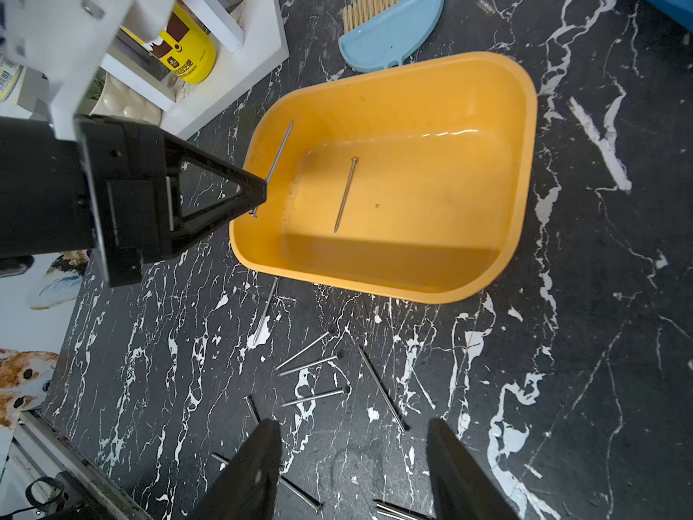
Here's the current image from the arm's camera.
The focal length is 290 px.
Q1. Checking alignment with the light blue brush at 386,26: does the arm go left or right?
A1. right

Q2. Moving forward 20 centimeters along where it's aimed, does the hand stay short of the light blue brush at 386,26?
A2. yes

